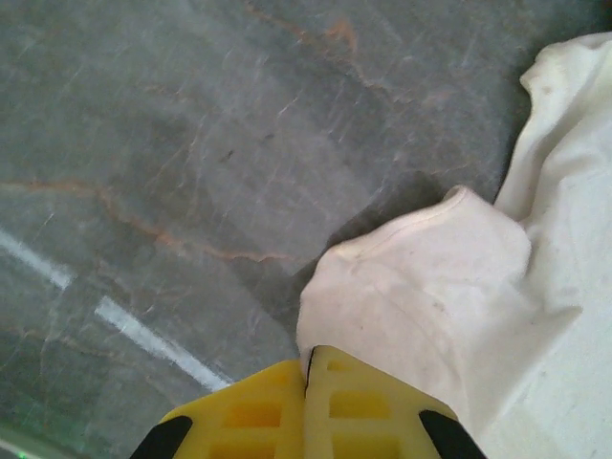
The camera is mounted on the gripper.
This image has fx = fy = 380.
Operator: Can you tell if the spot at pixel (495, 360) is more than 0.38 meters away from the camera? Yes or no?
Robot: no
Operator: How far does the spot at pixel (194, 185) lie from the point of view of this shot?
Robot: 0.199 meters
Operator: The spot at pixel (519, 25) vs the spot at pixel (116, 155): is the first one nearer the camera? Yes or no?
Robot: no
Operator: Q: distance between the spot at pixel (495, 360) and the spot at pixel (118, 159)?
Robot: 0.290 meters
Operator: What depth would a depth sensor at the camera report for the spot at pixel (279, 181)?
Robot: 0.214 meters
Operator: If I'm looking through this camera, how far away is the spot at pixel (30, 234)?
Robot: 0.177 meters
Operator: Does the spot at pixel (118, 159) fall at a range of less than 0.1 meters from the camera? Yes or no?
Robot: no
Operator: Quick check: how far is the spot at pixel (194, 185) from the spot at pixel (279, 181)?
Robot: 0.047 meters
